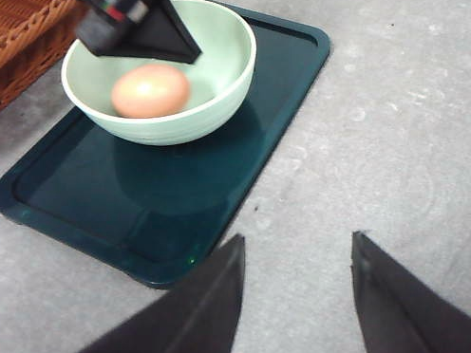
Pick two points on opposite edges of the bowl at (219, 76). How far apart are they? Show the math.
Real size ≈ 12.0 cm
Opposite edges: (84, 112), (254, 39)
Size in pixels = √((254 − 84)² + (112 − 39)²) = 185 px
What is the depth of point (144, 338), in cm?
7.3
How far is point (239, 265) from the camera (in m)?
0.11
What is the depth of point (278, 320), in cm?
25.2
